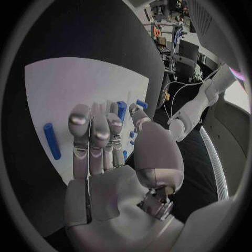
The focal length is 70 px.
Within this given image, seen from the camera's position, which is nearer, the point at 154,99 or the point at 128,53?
the point at 128,53

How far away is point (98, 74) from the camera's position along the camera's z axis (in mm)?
114

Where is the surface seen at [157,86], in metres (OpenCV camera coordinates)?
(0.256, -0.239, 0.470)

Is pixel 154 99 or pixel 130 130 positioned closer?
pixel 130 130

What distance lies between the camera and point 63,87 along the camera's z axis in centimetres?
7.5

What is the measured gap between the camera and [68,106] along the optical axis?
92mm

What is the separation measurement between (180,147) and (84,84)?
1764 mm

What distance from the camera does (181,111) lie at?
0.904 ft

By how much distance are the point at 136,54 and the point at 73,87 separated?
0.631ft

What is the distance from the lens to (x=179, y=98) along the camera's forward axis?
2.058 meters

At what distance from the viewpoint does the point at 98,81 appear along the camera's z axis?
12.0cm

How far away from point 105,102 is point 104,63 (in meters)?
0.065

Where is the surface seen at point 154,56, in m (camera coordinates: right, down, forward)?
(0.148, -0.271, 0.259)

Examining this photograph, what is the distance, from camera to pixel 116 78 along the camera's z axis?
15.0cm

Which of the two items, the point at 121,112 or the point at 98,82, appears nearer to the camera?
the point at 98,82

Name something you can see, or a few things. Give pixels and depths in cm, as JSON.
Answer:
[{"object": "blue peg", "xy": [122, 108], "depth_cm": 15.6}]

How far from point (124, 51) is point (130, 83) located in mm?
79

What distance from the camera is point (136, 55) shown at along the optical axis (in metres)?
0.172
